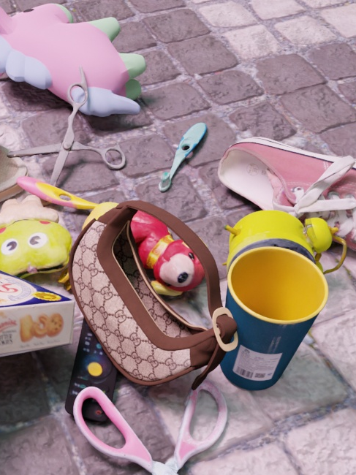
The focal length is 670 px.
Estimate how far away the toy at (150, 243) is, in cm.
68.0
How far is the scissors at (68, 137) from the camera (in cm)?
78.4
